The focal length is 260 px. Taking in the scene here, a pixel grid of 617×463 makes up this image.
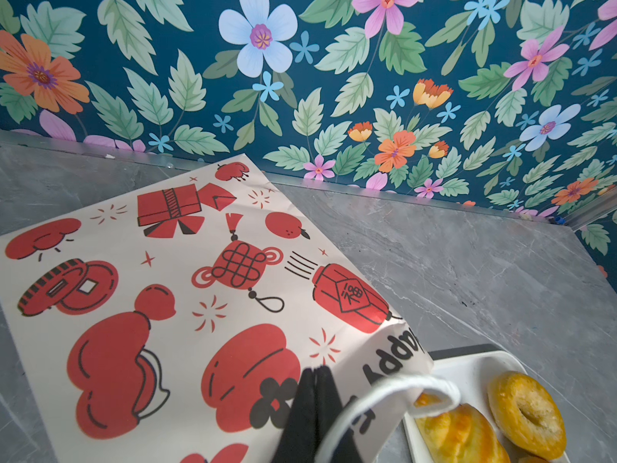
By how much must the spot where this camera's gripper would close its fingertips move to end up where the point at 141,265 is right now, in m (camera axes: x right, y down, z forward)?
(-0.106, -0.033, 0.070)

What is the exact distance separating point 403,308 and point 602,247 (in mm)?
649

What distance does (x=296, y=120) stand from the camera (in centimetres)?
39.5

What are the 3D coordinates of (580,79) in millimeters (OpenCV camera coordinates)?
(413, -215, 377)

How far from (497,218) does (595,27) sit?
33.2 cm

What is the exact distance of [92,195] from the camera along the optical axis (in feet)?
1.114

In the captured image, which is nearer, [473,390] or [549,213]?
[473,390]

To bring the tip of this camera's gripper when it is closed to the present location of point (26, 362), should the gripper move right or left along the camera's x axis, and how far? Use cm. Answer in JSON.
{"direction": "left", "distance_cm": 13.1}

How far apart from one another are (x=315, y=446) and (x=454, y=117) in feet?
1.560

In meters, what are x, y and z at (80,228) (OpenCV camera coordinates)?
(-0.156, -0.002, 0.182)

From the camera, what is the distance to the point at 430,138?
440 mm

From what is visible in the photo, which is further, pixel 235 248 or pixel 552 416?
pixel 552 416

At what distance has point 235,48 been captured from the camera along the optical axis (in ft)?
1.037

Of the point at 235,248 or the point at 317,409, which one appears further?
the point at 235,248

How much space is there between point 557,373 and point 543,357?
2.6 centimetres

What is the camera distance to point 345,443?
0.198 ft

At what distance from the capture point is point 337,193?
46.5 cm

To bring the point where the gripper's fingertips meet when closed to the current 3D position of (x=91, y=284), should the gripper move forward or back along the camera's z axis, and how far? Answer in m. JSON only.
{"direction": "forward", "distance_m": 0.059}

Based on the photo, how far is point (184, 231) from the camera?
0.183 metres

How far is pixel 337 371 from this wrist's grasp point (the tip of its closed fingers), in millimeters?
13

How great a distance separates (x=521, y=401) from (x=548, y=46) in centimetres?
43.9

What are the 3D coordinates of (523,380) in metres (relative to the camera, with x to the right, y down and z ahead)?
(0.280, 0.181, 0.321)

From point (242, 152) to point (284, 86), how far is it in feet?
0.404

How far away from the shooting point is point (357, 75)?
351mm

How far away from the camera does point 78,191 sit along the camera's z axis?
336mm

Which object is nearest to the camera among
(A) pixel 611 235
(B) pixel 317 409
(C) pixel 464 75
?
(B) pixel 317 409

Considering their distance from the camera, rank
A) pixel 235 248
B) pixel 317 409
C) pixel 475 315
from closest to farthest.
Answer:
pixel 317 409 → pixel 235 248 → pixel 475 315
